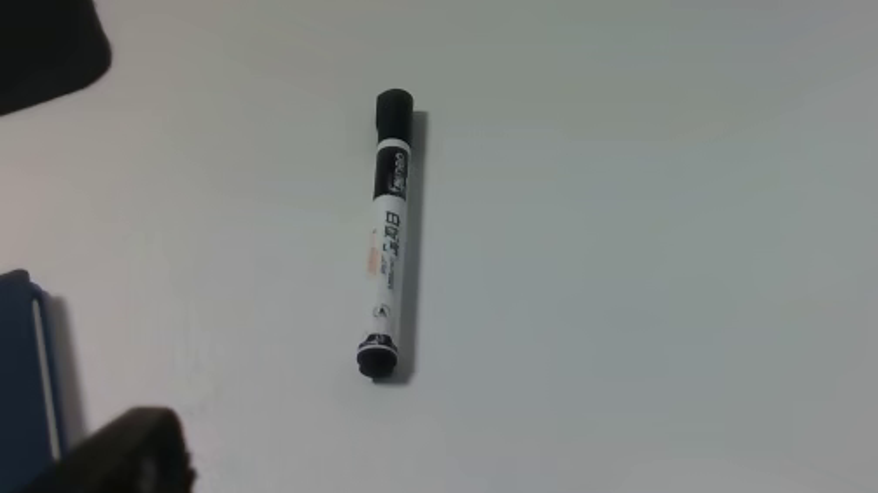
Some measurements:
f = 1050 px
Which way should the camera pan to bring the notebook to the centre of the view, right or left? Format: JSON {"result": "left"}
To slide the notebook toward the centre of the photo, which side of it should I push, right or left? Format: JSON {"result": "left"}
